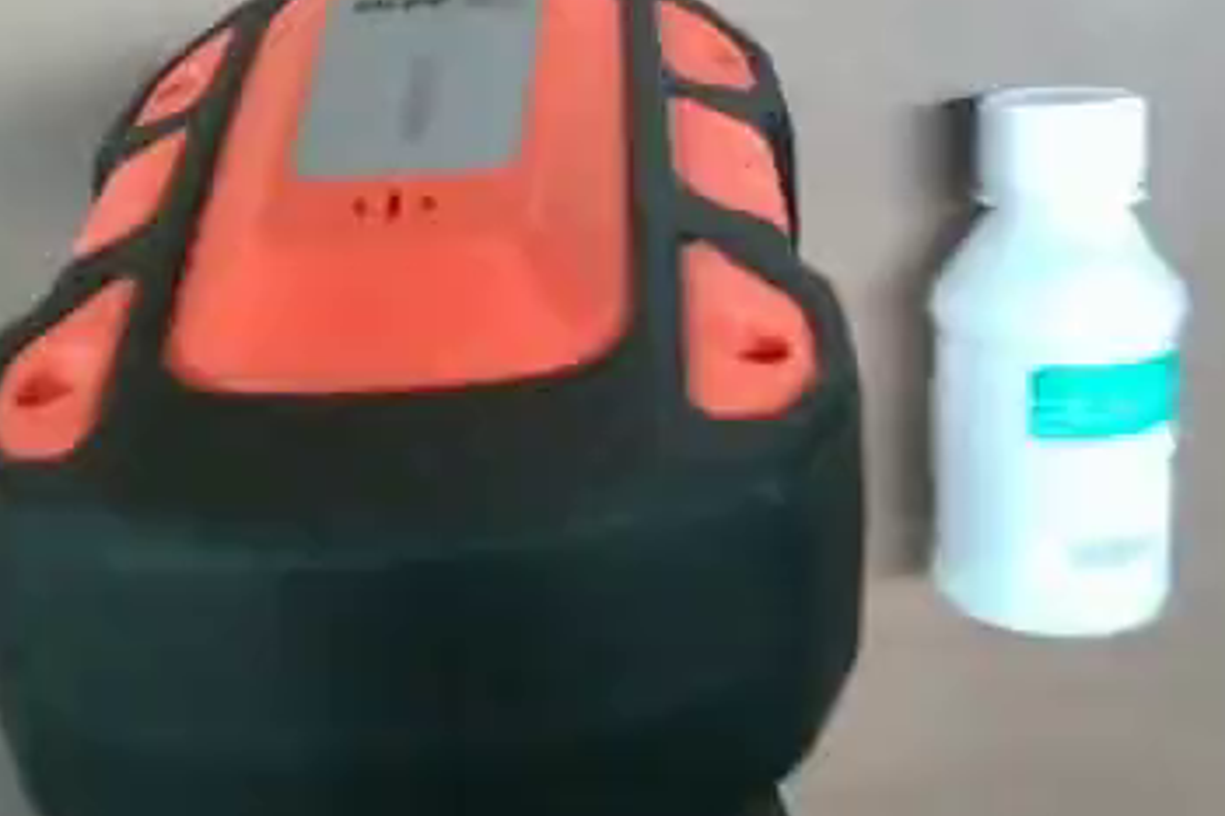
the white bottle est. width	4 cm.
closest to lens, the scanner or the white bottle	The scanner.
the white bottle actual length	10 cm.
